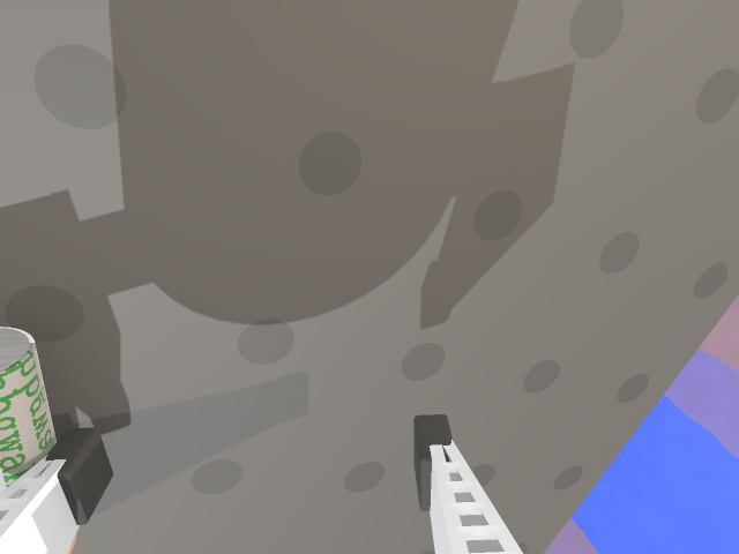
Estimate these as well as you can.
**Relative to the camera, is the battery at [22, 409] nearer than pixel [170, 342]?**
yes

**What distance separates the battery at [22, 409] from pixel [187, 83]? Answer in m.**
roughly 0.076 meters

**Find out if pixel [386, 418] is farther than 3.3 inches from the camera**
yes

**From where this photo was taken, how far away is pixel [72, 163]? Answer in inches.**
The camera is 4.0 inches from pixel [72, 163].

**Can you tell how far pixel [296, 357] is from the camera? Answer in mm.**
The camera is 144 millimeters from pixel [296, 357].

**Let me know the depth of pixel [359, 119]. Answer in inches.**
Pixel [359, 119] sits about 4.6 inches away.

